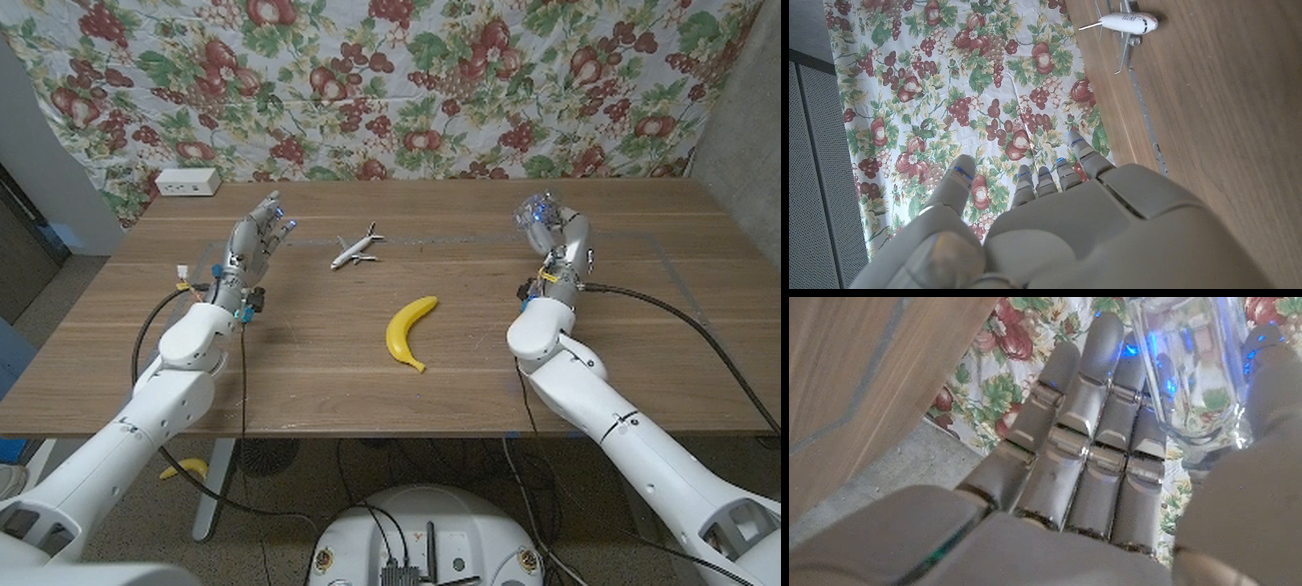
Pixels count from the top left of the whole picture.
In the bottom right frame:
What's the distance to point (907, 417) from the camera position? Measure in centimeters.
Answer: Depth: 62.7 centimeters.
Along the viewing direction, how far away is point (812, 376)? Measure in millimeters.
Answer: It's about 301 millimeters away.
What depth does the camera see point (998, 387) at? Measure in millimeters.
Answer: I'd estimate 655 millimeters.
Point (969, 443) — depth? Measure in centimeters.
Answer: 76.1 centimeters from the camera.
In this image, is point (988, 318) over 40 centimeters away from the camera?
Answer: Yes
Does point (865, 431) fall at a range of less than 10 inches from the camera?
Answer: No
